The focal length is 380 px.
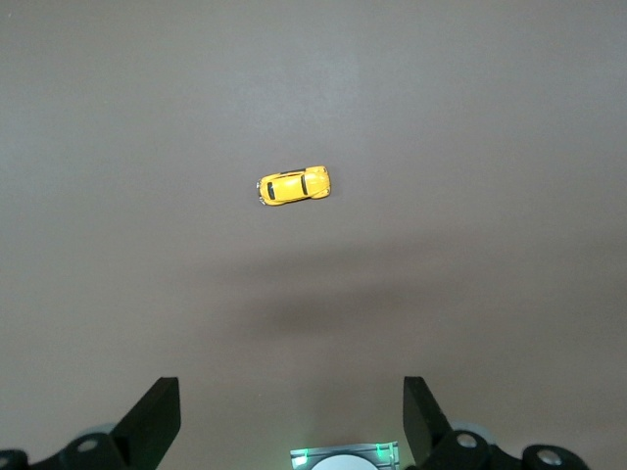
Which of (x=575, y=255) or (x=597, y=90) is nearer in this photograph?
(x=597, y=90)

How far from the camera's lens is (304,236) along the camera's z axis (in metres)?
0.602

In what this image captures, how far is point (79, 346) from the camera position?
2.124ft

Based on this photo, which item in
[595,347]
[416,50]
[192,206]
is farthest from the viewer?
[595,347]

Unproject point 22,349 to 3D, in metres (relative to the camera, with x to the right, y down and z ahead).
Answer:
(-0.509, 0.190, 0.650)

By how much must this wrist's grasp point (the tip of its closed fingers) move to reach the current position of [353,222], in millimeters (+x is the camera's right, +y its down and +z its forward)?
(68, -88, 432)

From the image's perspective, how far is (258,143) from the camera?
572 mm

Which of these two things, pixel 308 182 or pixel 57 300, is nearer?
pixel 308 182

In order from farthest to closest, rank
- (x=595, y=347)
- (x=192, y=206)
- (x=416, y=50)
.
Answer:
(x=595, y=347), (x=192, y=206), (x=416, y=50)

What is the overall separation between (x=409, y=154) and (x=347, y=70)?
0.153 m

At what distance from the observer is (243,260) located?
2.008 feet

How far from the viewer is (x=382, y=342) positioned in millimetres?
639

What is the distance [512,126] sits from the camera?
22.11 inches

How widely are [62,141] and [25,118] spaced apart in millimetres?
60

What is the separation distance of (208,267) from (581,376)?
66.0cm

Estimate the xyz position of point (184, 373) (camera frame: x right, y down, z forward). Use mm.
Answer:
(-229, 233, 656)

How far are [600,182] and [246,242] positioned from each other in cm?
55.5

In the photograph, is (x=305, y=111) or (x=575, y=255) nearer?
(x=305, y=111)

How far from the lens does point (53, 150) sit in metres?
0.577

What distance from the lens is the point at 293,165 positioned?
0.579 metres

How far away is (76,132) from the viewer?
57.1 centimetres

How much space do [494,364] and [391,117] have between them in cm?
44.7

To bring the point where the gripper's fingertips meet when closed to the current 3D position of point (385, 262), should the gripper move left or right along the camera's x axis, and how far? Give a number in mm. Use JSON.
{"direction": "right", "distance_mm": 121}

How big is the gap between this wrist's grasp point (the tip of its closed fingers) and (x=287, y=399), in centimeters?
54.7

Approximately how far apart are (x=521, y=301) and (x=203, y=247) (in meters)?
0.526

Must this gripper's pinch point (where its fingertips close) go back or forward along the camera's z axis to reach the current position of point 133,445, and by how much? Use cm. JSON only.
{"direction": "back", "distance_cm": 4.9}

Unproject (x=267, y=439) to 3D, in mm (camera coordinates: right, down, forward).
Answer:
(-88, 362, 683)
